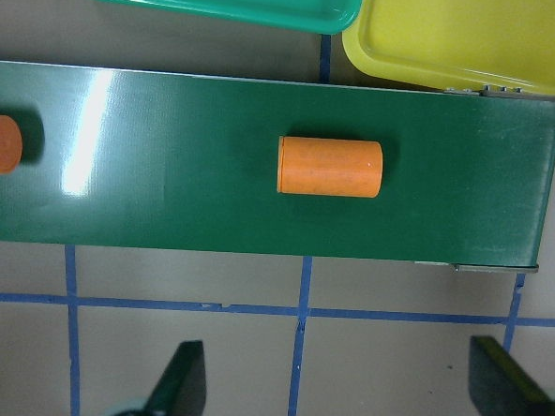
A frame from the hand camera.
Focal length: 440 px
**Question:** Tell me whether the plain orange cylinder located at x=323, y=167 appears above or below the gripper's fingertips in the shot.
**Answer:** above

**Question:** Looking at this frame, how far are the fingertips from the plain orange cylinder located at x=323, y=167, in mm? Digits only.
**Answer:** 188

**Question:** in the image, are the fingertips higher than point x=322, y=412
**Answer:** yes

